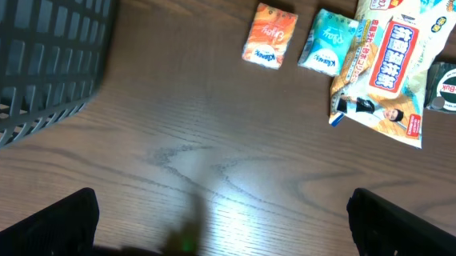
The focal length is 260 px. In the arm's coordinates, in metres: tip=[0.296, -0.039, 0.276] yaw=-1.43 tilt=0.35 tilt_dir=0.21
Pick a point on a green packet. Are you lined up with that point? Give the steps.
Green packet: pixel (450, 90)
Where the gripper would land: (224, 115)
Gap right in the image ≈ 0.296 m
Gap up in the image ≈ 0.041 m
Image right, in the arm's axes = (cos(yaw), sin(yaw)) = (cos(-1.43), sin(-1.43)) = (0.140, -0.990)
Image up, in the arm's axes = (-sin(yaw), cos(yaw)) = (0.990, 0.140)
Move = gap right × image right + gap up × image up = 0.296 × (0.140, -0.990) + 0.041 × (0.990, 0.140) = (0.082, -0.287) m
Goal = tip + move = (0.296, -0.039) + (0.082, -0.287) = (0.378, -0.326) m
Length of the move = √(0.082² + (-0.287)²) = 0.298 m
Lined up (within 0.02 m)? 0.298 ≥ 0.02, so no
